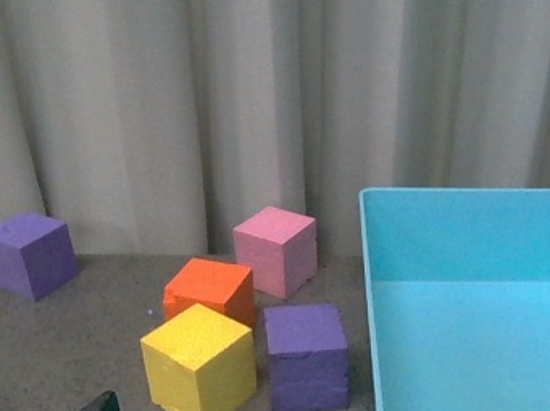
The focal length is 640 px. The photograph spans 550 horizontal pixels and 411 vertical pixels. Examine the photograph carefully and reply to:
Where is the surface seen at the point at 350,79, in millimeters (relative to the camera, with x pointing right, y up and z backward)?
(78, 126, -658)

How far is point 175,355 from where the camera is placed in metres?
0.44

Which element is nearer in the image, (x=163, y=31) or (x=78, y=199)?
(x=163, y=31)

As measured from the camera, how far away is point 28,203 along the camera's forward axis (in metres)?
0.70

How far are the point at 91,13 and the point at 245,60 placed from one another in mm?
144

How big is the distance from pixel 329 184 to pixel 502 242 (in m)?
0.20

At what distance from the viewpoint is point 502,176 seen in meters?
0.67

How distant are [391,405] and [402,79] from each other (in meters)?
0.31

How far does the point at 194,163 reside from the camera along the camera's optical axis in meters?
0.69

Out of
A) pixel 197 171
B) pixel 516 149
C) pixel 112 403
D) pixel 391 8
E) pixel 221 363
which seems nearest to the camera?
pixel 112 403

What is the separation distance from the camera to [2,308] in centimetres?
62.7

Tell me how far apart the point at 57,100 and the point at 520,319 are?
496 millimetres

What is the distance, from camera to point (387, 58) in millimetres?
622

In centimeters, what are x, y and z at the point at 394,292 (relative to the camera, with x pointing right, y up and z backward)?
(11.7, -8.6, -61.9)

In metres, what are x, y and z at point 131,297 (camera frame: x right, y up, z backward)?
(-0.139, -0.091, -0.633)

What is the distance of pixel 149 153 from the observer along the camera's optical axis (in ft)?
2.16

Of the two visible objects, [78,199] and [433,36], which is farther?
[78,199]

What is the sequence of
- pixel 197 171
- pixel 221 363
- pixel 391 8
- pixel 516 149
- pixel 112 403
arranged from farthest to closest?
pixel 197 171 > pixel 516 149 > pixel 391 8 > pixel 221 363 > pixel 112 403

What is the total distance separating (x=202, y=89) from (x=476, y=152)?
0.29m

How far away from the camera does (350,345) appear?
1.803ft

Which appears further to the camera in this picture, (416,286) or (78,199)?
(78,199)

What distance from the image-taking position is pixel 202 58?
65.8 centimetres

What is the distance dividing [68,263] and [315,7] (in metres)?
0.35
